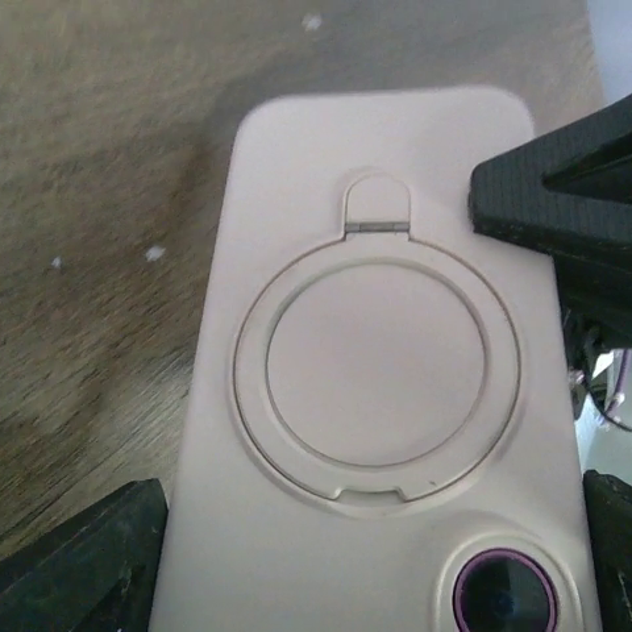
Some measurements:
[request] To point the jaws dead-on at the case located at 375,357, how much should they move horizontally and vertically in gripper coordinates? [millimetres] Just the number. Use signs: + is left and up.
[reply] [-1, 23]
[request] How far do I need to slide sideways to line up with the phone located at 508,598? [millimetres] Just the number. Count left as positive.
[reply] -22
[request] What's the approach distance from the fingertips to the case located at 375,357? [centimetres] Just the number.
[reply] 1.5
